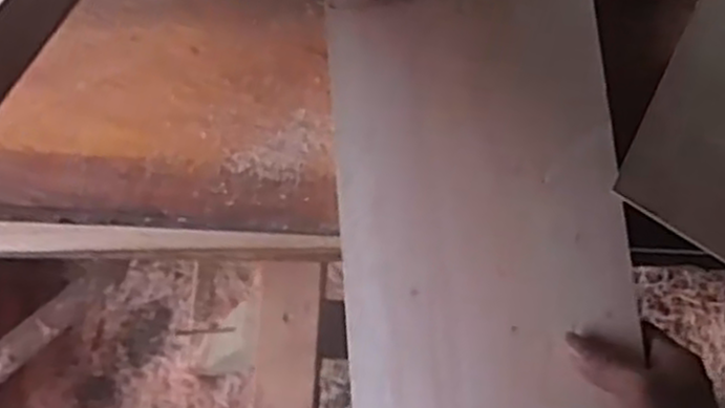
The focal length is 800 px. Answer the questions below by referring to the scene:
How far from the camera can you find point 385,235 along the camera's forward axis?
1.839 ft

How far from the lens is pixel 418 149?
1.858 feet

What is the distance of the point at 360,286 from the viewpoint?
0.554 metres

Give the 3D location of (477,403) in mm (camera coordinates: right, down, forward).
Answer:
(78, 134, 538)

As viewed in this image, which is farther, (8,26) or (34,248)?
(34,248)

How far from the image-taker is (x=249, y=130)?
0.607 meters

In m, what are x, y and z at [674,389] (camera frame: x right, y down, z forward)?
(0.195, 0.116, 0.491)

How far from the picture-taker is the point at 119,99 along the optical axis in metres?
0.617

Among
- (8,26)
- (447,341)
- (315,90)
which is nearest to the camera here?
(8,26)

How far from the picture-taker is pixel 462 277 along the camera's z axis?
0.555 metres

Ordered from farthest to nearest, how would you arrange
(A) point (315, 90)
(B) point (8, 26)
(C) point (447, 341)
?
(A) point (315, 90), (C) point (447, 341), (B) point (8, 26)

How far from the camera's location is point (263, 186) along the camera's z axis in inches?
23.39

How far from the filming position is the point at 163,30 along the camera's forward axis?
2.062ft

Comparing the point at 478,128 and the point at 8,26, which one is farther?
the point at 478,128

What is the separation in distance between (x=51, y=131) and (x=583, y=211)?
0.393 metres

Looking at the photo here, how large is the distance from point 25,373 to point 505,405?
1169 millimetres

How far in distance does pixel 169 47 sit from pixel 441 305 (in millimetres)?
288

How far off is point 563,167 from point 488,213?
0.063 metres

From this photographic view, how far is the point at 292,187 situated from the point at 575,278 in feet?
0.701

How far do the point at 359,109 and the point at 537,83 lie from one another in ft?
0.424

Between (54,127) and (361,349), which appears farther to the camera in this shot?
(54,127)

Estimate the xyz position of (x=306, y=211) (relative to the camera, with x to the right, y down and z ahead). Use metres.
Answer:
(-0.040, 0.005, 0.588)

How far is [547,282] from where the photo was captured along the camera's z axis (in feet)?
1.801
